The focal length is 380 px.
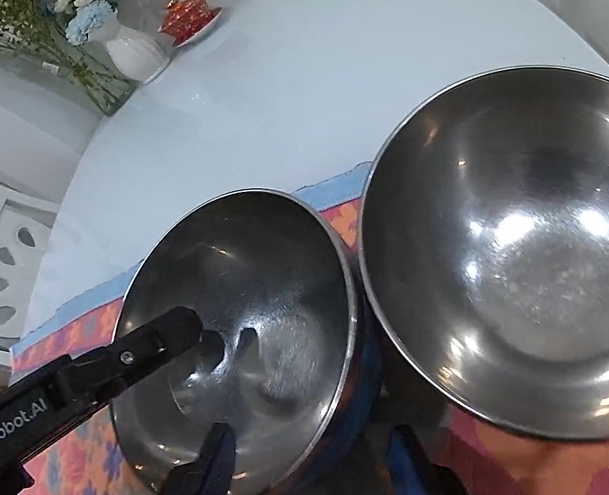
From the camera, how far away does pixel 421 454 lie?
0.09 m

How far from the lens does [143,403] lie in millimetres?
140

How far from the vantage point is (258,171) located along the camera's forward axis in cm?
27.4

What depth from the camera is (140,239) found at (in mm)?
327

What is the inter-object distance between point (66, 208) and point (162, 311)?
22.31 inches

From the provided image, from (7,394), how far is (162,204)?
0.28 metres

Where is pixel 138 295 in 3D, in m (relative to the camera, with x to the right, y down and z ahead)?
(-0.076, 0.019, 0.159)

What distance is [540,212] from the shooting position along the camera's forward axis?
0.11 m

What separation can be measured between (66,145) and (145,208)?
0.51 meters

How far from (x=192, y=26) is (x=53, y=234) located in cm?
44.2

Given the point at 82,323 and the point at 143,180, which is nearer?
the point at 82,323

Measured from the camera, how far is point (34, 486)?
0.26m

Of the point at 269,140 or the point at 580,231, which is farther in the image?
the point at 269,140

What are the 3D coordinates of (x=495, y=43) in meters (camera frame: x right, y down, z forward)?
(0.135, -0.160, 0.225)

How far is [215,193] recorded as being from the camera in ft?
0.95

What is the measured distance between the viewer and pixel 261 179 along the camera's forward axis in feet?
0.88

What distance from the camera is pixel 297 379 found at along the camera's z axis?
5.33 inches

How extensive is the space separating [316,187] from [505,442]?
0.17m

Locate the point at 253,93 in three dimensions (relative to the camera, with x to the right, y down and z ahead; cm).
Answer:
(-5.0, -15.8, 35.6)

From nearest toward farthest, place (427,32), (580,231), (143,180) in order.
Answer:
1. (580,231)
2. (427,32)
3. (143,180)

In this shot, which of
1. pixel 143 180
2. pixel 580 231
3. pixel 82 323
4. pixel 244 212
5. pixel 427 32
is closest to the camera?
pixel 580 231

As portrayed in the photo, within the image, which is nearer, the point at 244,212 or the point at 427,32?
the point at 244,212

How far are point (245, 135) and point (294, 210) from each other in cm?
20.8
